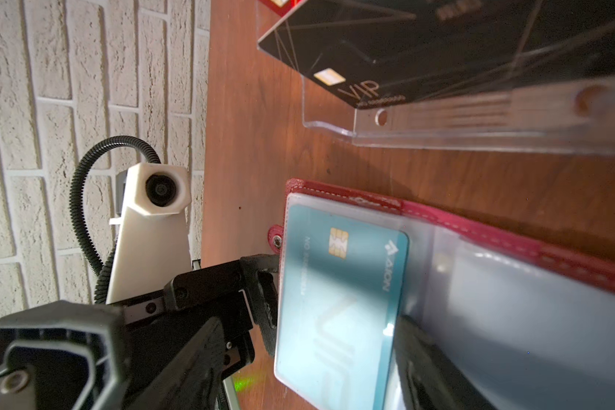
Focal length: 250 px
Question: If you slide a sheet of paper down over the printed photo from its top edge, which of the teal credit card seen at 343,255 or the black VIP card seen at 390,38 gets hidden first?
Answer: The black VIP card.

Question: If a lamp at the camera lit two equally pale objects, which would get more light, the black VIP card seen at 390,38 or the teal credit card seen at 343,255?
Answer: The black VIP card.

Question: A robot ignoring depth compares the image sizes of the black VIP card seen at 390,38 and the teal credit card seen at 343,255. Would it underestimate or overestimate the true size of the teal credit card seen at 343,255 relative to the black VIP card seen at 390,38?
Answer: Underestimate.

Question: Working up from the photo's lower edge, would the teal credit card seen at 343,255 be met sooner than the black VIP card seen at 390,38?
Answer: Yes.

